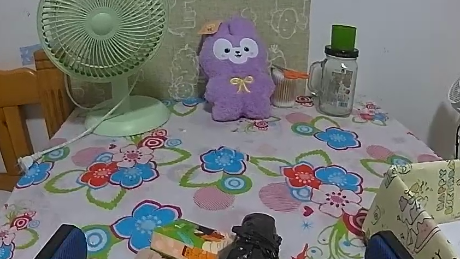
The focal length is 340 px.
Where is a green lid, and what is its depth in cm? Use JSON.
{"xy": [343, 39], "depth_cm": 62.8}
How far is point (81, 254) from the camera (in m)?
0.104
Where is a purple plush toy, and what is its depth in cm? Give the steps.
Position in the image: (237, 72)
Opposite edges: (204, 75), (269, 63)
Size in the image = sqrt((269 - 204)^2 + (75 - 63)^2) = 66 px
Actual size ≈ 13.5 cm
Distance = focal length * actual size / size in the image = 340 * 13.5 / 66 = 69.5 cm
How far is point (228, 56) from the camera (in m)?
0.654
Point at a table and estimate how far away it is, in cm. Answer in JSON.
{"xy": [220, 181], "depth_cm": 46.7}
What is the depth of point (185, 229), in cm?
33.0
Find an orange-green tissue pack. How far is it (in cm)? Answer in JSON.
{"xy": [190, 241], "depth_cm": 30.8}
